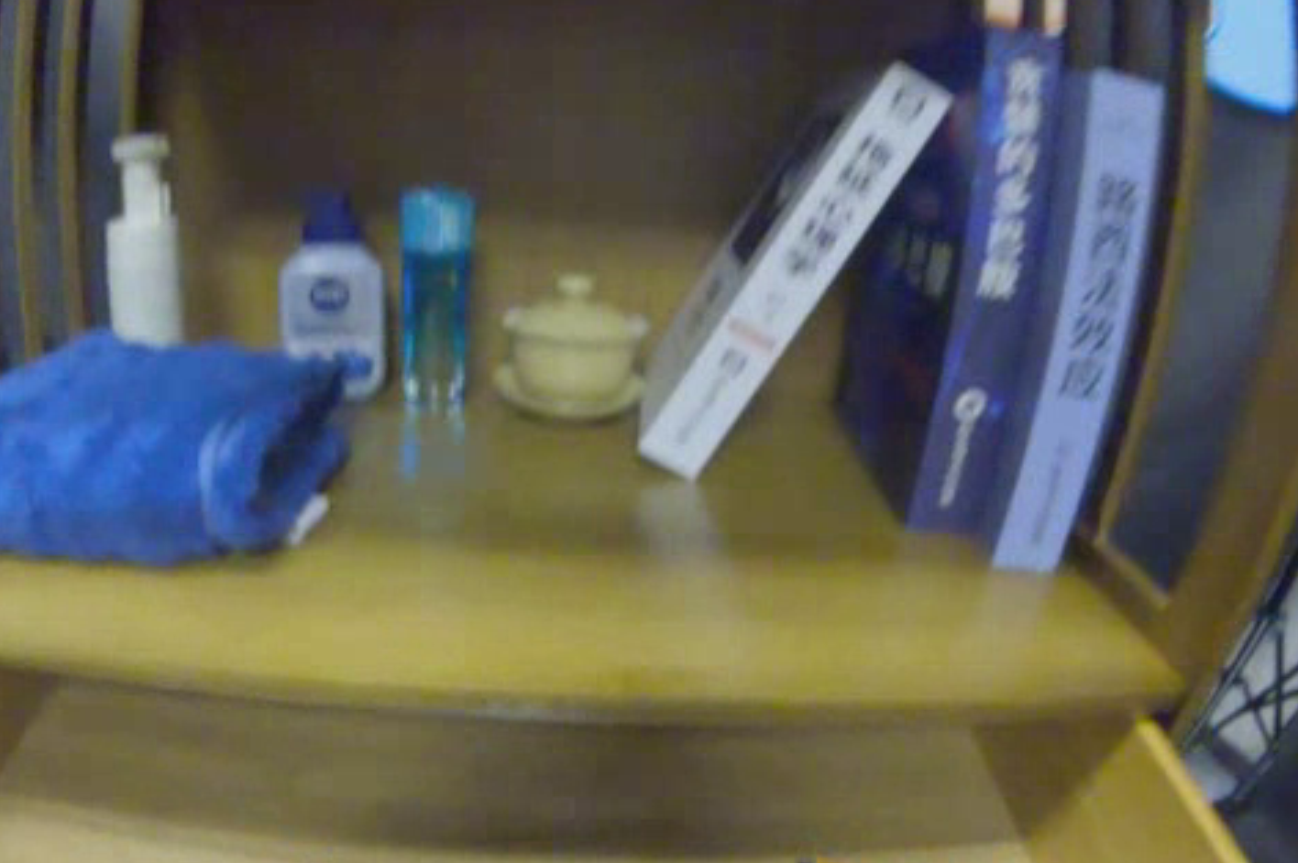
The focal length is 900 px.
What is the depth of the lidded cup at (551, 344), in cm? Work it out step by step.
Actual span ≈ 7.1 cm
Edges: (504, 336), (637, 359)
Span in pixels = √((637 − 504)² + (359 − 336)²) = 135 px
Depth = focal length × actual span / span in pixels = 900 × 7.1 / 135 = 47.3 cm
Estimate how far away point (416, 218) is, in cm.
44.9
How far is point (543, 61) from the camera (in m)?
0.468
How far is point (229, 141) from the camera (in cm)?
48.7
